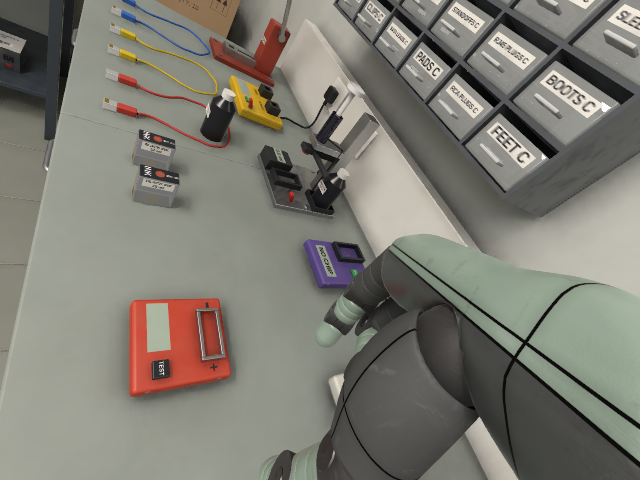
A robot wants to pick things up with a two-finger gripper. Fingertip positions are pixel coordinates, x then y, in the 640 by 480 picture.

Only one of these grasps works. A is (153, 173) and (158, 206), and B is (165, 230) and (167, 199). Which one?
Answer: A

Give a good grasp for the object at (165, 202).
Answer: [[121, 185], [184, 196]]

